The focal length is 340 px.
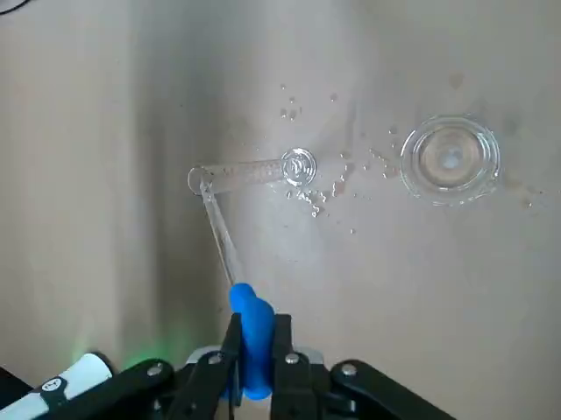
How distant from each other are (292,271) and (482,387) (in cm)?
31.9

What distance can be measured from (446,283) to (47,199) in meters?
0.95

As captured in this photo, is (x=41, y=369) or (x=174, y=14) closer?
(x=174, y=14)

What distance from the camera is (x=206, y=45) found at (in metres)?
0.58

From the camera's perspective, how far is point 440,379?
1.630 ft

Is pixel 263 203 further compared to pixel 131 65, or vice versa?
pixel 131 65

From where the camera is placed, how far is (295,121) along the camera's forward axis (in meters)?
0.53

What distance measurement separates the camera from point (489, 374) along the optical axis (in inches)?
18.31

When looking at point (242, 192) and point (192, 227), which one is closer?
point (242, 192)

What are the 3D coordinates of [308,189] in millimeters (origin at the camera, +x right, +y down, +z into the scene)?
(42, -35, 541)

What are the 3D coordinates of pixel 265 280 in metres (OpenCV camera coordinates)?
(-0.030, 0.124, 0.610)

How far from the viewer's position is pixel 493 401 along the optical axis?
1.537 ft

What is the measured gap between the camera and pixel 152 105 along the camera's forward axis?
66.2 centimetres

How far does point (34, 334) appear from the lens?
1.04m

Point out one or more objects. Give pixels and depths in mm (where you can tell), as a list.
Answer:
- droplets [334, 188]: 522 mm
- thin clear pipette [221, 236]
- short wide clear glass beaker [450, 159]

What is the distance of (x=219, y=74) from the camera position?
580 mm

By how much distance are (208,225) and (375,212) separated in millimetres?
316

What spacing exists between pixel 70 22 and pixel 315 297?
773 mm
